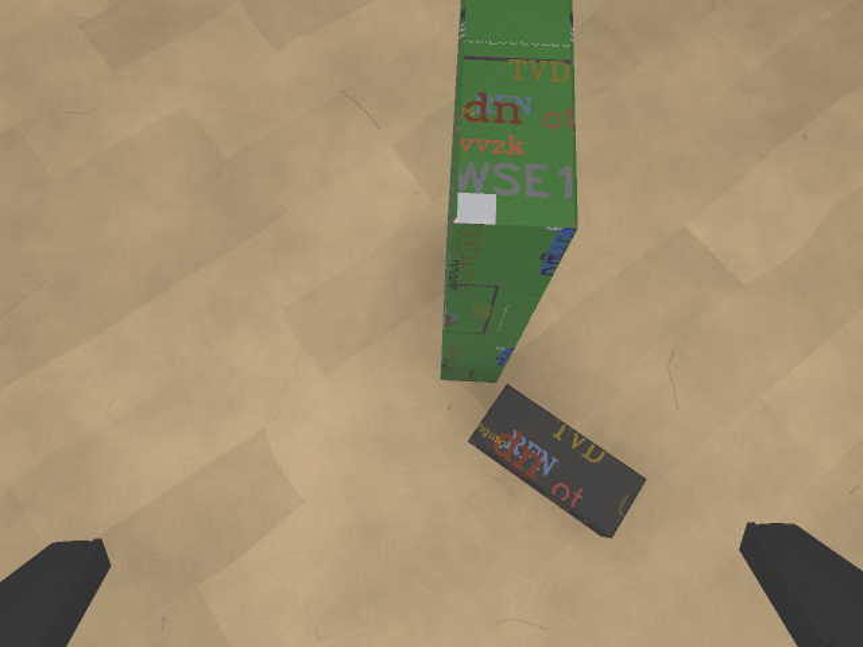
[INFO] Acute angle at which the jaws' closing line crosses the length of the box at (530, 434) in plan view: 37 deg
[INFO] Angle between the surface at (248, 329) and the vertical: 90 deg
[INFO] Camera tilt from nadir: 17 deg
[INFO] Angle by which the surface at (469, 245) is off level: 90 deg
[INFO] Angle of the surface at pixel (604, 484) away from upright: 90 deg
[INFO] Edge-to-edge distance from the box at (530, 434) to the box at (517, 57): 0.4 centimetres
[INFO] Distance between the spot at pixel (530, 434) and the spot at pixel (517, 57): 14.5 centimetres
